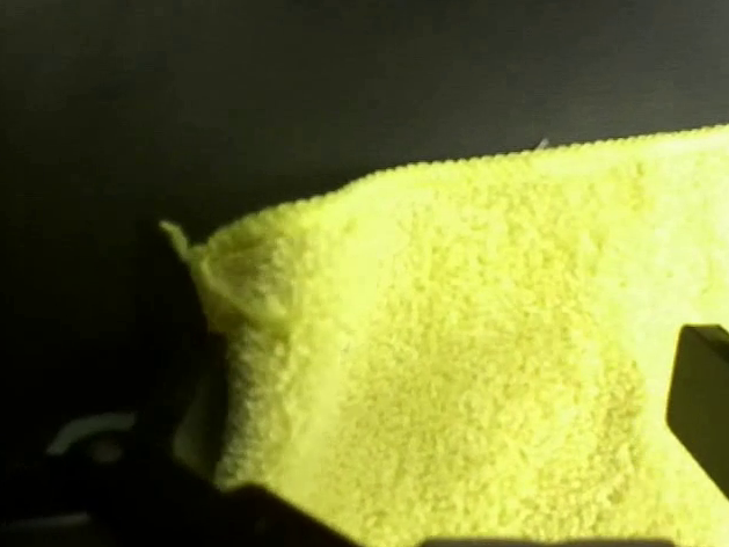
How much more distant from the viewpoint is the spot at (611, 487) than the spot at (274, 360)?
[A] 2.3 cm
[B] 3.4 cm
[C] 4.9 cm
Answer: B
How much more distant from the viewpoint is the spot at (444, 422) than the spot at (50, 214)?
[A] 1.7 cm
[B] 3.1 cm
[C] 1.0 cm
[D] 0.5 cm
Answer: B
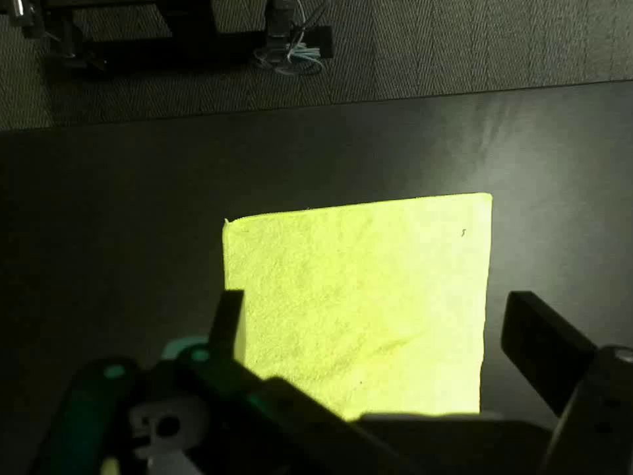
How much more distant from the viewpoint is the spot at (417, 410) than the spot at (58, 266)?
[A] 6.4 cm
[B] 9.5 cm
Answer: B
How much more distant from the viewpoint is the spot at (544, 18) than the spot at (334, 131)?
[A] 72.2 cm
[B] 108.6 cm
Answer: A
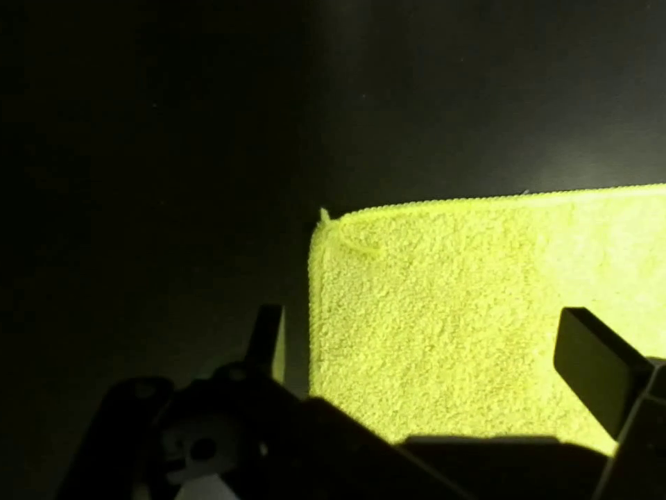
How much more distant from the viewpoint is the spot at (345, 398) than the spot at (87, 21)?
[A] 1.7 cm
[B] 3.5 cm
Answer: B
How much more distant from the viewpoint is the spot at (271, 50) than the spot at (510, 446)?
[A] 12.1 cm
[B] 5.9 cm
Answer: A
